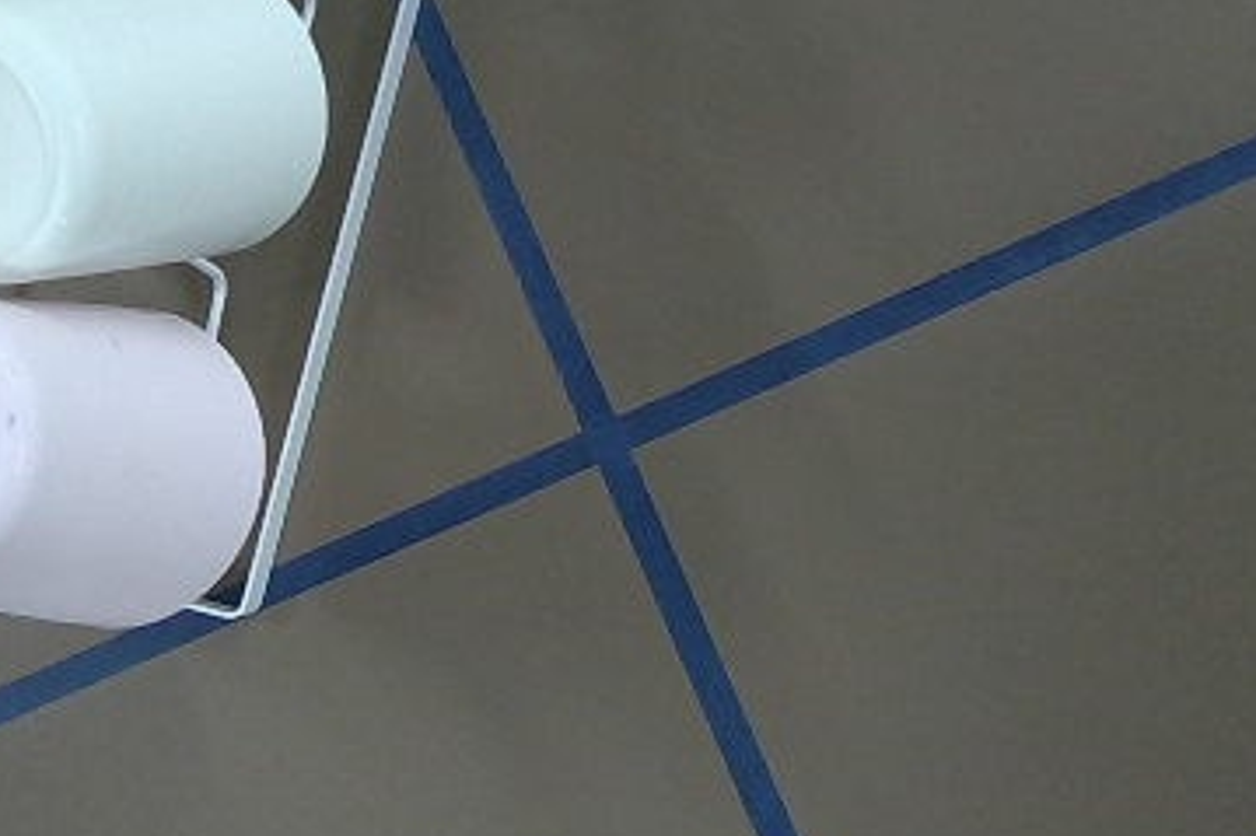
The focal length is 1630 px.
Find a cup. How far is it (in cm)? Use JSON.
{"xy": [50, 463], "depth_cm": 30.9}
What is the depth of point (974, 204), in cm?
44.0
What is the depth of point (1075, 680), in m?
0.422
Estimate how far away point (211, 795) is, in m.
0.456
